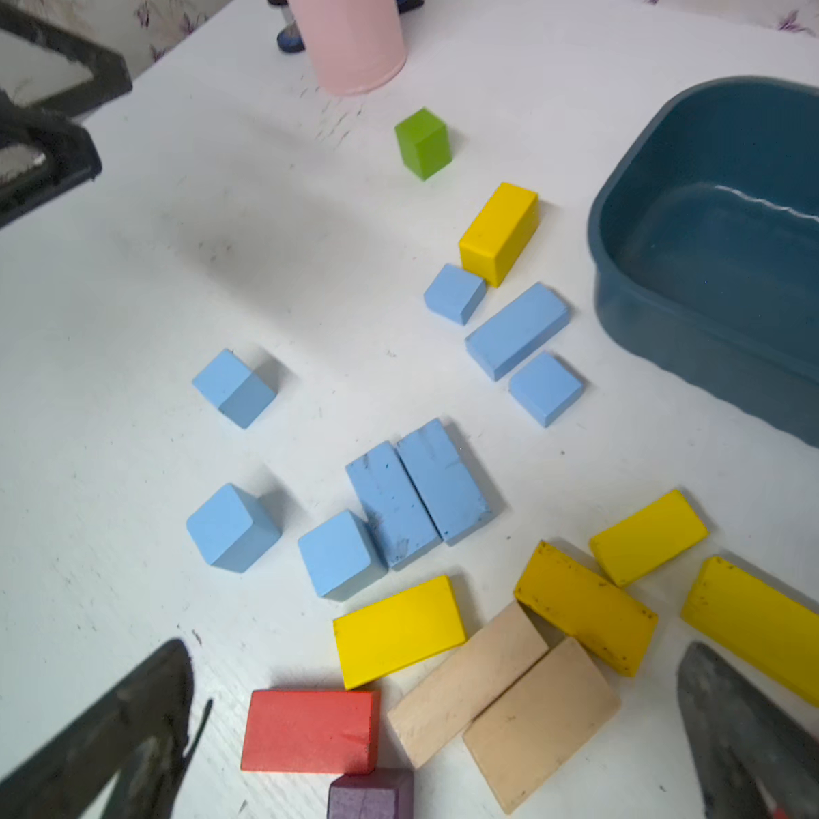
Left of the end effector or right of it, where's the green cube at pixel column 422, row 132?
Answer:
Left
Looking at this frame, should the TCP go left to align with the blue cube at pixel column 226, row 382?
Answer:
Yes
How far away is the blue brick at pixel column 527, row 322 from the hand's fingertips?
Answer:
22 cm
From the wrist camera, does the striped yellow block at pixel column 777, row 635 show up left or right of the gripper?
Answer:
Right
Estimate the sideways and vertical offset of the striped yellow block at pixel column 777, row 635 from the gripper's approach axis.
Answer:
14 cm right and 8 cm down
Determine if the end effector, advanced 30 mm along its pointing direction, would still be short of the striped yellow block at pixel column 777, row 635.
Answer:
Yes
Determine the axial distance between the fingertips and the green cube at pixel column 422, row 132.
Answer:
34 cm
